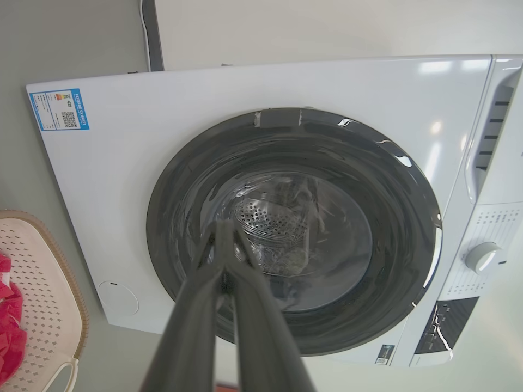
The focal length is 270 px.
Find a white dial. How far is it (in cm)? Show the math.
Location: (481, 256)
Edge pixels: (472, 269), (496, 244)
Size in the image = sqrt((496 - 472)^2 + (269 - 244)^2) = 35 px
Physical size: about 5.3 cm
Distance from the camera = focal length * physical size / size in the image = 270 * 5.3 / 35 = 40.9 cm
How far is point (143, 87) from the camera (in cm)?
38.9
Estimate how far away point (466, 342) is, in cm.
50.1
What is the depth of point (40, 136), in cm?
49.0
